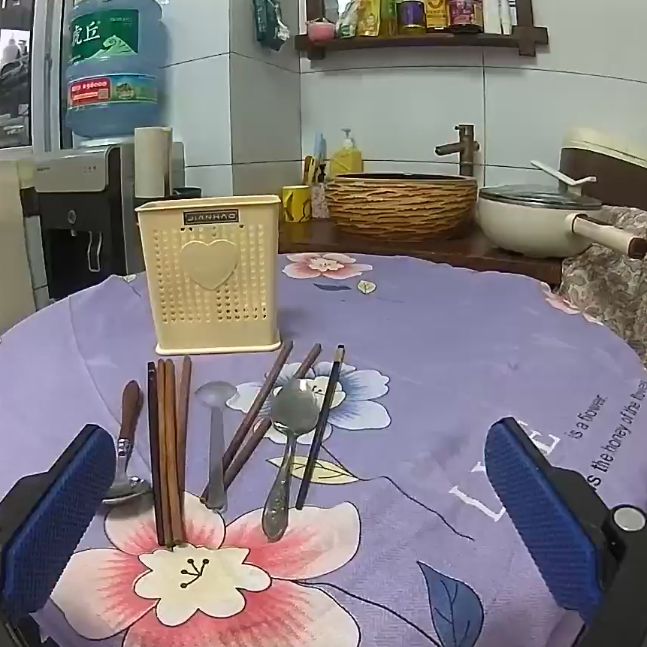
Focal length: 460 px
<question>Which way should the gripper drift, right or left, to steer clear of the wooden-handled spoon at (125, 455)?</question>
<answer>right</answer>
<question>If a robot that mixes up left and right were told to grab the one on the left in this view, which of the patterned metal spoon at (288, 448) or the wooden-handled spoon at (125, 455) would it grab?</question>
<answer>the patterned metal spoon</answer>
